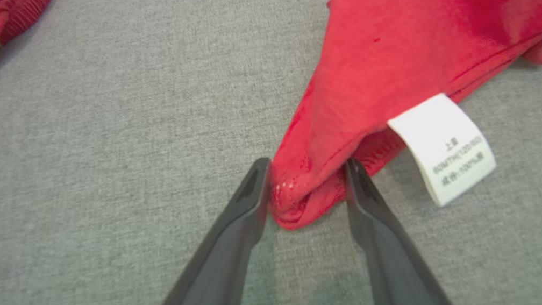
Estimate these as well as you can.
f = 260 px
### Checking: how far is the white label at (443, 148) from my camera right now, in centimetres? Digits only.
7.5

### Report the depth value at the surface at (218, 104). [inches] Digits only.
4.9

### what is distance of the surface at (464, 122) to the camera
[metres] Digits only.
0.077

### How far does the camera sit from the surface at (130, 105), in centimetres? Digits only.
13.3

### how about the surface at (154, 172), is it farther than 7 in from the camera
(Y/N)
N

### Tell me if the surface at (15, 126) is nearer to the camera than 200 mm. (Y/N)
Y

